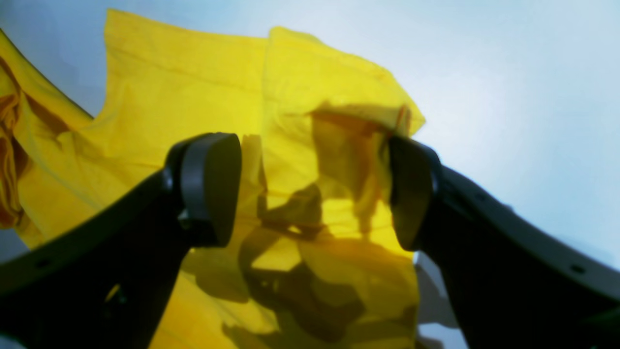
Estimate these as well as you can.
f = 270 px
From where this photo was taken, how far away is the T-shirt at column 193, row 96? (Unit: centimetres) Reply in plain English.

The depth is 12.8 cm.

From where this photo was taken, how far away is the point at column 157, row 146? (Unit: centimetres) Reply in plain English.

The depth is 13.6 cm.

From where this photo was taken, how far away is the point at column 357, row 213? (Unit: centimetres) Reply in plain English.

The depth is 10.8 cm.

From where this photo was taken, how far away is the point at column 314, row 327? (Unit: centimetres) Reply in plain English.

The depth is 11.9 cm.

From where this photo was taken, how far away is the point at column 405, row 263? (Unit: centimetres) Reply in plain English.

The depth is 10.7 cm.

